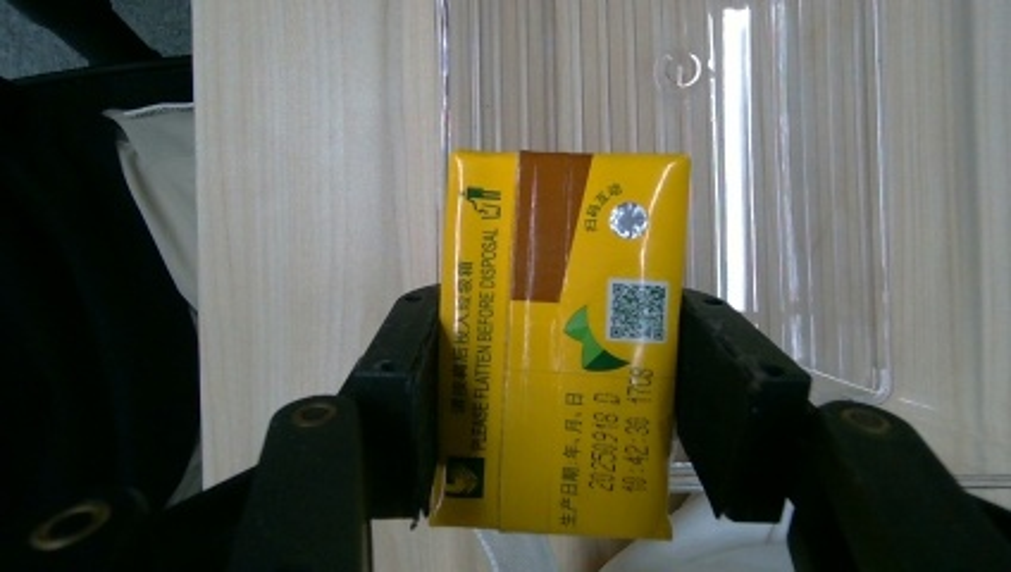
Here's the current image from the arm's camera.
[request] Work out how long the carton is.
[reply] about 5.1cm
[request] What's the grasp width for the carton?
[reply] about 3.2cm
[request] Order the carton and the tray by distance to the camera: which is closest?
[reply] the carton
